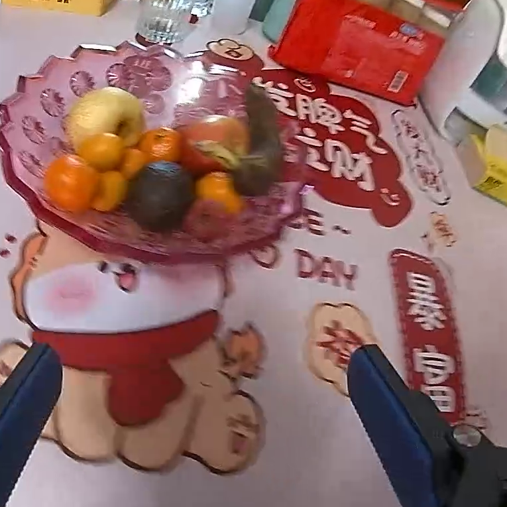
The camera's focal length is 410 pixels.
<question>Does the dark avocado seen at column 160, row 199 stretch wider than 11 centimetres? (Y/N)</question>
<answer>N</answer>
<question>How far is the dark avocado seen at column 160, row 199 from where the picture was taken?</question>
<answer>30.3 centimetres</answer>
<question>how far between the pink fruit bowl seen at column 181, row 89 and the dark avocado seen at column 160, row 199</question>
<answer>18.1 centimetres</answer>
